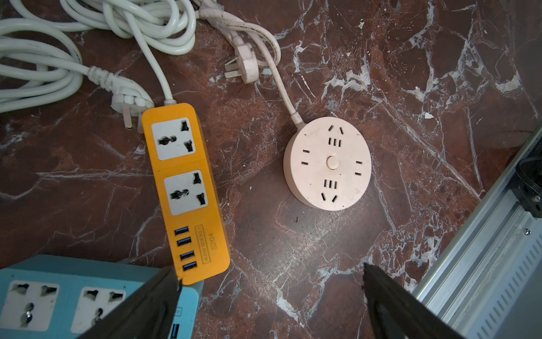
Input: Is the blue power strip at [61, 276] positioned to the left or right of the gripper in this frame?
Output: Left, no doubt.
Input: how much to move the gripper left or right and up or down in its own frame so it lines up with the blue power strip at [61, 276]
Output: The alignment correction needed for the blue power strip at [61, 276] in the gripper's own frame is 17.2 centimetres left and 5.6 centimetres down.
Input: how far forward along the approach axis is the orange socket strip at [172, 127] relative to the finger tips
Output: 11.7 centimetres in the pointing direction.
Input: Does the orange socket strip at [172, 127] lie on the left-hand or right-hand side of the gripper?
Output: My answer: left.
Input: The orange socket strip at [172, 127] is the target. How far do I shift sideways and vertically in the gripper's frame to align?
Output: It's 9.4 centimetres left and 3.9 centimetres up in the gripper's frame.
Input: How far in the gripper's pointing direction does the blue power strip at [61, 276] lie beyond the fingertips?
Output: 3.9 centimetres ahead.
